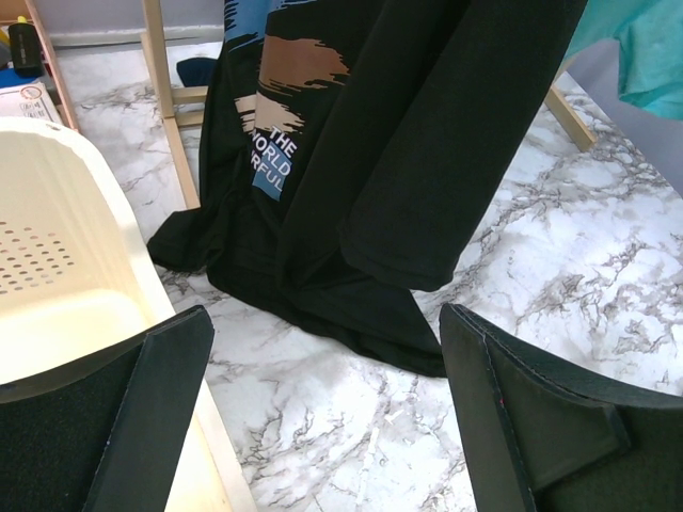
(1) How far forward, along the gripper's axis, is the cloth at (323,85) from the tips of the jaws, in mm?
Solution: Looks like 239 mm.
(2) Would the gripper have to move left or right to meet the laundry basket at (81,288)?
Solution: For the laundry basket at (81,288), it's left.
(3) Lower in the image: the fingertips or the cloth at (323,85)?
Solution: In the image, the fingertips appear lower than the cloth at (323,85).
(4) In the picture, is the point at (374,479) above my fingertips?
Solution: No.
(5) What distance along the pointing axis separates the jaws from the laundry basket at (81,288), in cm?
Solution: Something like 12.9 cm.
